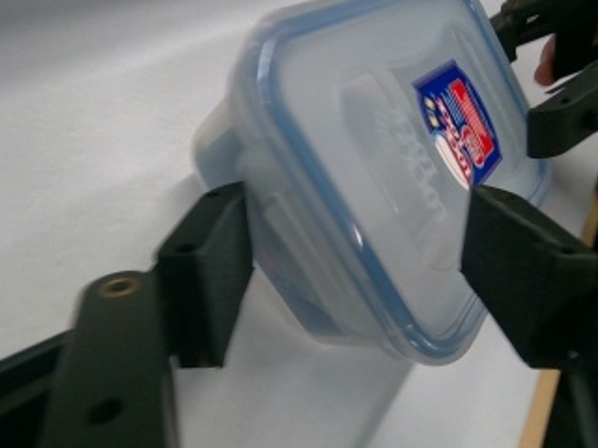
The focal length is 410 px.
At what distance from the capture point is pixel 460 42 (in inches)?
5.49

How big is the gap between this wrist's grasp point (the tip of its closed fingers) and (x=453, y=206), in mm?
26

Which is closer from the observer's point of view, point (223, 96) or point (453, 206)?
point (453, 206)

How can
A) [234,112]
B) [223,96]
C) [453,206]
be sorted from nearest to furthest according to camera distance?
[234,112]
[453,206]
[223,96]

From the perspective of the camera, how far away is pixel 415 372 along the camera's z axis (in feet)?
0.486

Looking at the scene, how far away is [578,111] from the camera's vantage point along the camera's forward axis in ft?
0.426

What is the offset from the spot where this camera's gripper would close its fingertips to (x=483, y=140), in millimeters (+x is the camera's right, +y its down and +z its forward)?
(43, -30, 21)

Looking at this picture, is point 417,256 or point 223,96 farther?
point 223,96

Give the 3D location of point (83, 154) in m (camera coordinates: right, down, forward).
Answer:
(-0.064, -0.021, 0.125)

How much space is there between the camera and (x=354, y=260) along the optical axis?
8.8 centimetres

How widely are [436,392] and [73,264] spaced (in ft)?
0.422

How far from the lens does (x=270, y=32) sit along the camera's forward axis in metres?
0.092

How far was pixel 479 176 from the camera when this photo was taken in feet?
0.410

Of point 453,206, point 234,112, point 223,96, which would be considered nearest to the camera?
point 234,112

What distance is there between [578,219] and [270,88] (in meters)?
0.264

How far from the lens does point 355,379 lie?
136 millimetres

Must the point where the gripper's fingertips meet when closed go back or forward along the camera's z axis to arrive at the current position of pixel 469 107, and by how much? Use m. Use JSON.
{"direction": "forward", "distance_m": 0.022}

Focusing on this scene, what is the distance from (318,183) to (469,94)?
8.1 centimetres

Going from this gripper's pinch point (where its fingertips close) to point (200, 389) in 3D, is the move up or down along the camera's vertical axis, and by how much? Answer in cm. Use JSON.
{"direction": "down", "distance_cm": 4.4}

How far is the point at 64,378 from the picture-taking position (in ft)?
0.179

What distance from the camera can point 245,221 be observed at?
0.322 ft

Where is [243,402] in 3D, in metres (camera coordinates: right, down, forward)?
(-0.016, 0.051, 0.117)

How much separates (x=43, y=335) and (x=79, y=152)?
5.3cm

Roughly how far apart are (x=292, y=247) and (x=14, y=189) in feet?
0.252

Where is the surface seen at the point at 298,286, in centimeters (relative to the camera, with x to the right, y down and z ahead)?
(0.0, 1.6, 10.7)
